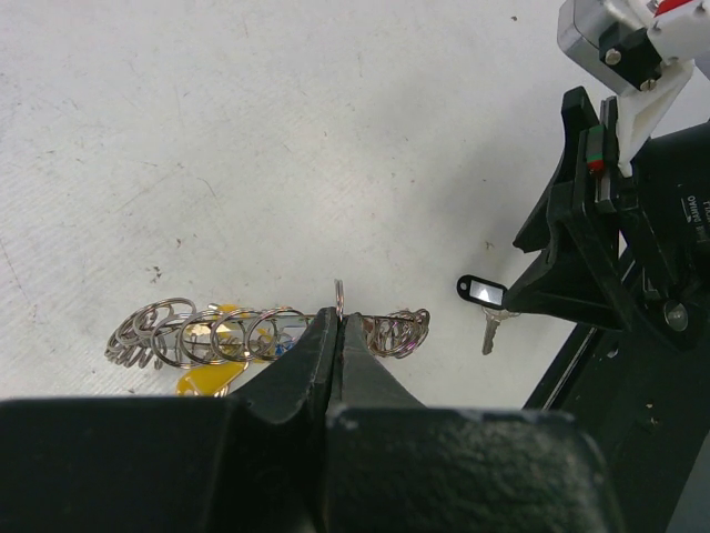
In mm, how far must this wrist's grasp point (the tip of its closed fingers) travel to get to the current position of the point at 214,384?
161

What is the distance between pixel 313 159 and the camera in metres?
0.346

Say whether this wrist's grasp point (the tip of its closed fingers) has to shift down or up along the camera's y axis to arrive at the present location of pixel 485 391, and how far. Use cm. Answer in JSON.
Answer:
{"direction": "down", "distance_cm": 7.7}

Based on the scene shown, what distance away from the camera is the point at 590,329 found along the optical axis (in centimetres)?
39.0

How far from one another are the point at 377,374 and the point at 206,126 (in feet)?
0.961

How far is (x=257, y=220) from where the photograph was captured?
0.320 m

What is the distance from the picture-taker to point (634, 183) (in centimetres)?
19.5

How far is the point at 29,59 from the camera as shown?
11.79 inches

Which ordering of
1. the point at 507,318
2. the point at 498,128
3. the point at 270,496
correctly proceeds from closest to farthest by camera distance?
the point at 270,496 → the point at 507,318 → the point at 498,128

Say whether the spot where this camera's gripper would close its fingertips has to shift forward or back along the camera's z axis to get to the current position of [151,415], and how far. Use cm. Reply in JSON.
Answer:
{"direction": "back", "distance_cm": 11.6}

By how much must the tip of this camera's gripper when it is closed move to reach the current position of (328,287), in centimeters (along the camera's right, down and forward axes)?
(-1.3, -0.6, 17.4)

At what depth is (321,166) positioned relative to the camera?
34.7 cm

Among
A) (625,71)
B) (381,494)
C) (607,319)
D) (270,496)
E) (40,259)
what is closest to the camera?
(381,494)

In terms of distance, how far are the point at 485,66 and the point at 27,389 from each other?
0.456 metres

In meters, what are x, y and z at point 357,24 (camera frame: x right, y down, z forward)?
(0.005, -0.224, 0.394)

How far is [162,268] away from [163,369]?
0.066 meters

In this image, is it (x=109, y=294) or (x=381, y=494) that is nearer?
(x=381, y=494)

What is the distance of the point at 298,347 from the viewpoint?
0.108 m

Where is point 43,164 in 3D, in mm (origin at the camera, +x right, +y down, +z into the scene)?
(-204, -70, 285)

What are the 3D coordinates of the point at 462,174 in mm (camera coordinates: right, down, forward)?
(97, -85, 386)

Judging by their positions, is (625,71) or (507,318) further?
(507,318)

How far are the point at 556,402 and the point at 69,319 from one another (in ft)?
1.199

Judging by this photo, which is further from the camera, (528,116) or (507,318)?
(528,116)

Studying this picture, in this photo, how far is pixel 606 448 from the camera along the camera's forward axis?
0.360 metres

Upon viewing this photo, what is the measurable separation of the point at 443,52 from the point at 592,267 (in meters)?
0.285

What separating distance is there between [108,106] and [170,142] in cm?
4.9

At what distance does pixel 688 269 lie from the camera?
1.397 ft
